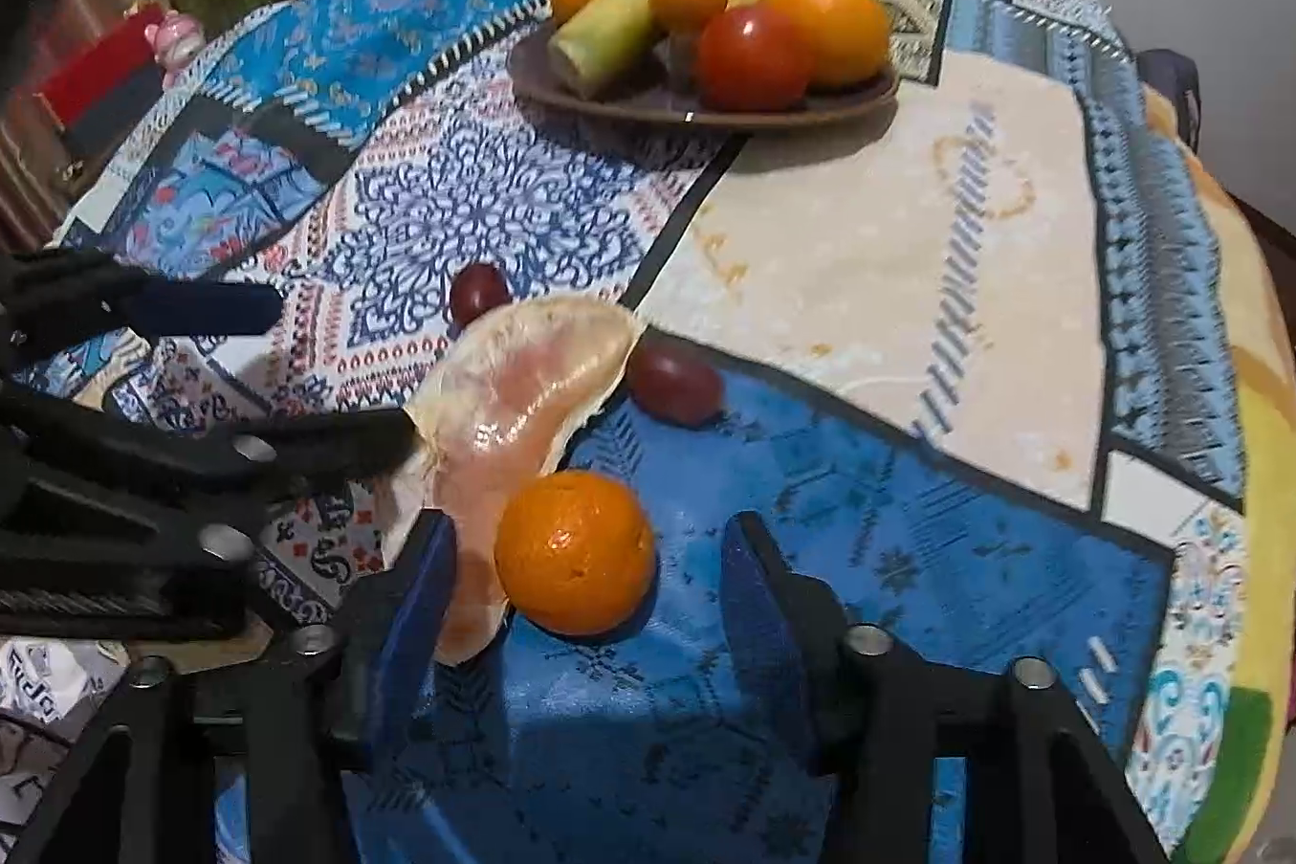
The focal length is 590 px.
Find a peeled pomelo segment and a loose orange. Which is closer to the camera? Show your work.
Peeled pomelo segment: at (522, 409), depth ≈ 15.4 cm
Loose orange: at (575, 553), depth ≈ 11.7 cm
Comparison: 11.7 < 15.4
Closer: loose orange
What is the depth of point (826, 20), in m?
0.207
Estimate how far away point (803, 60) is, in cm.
20.1
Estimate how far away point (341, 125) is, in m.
0.290
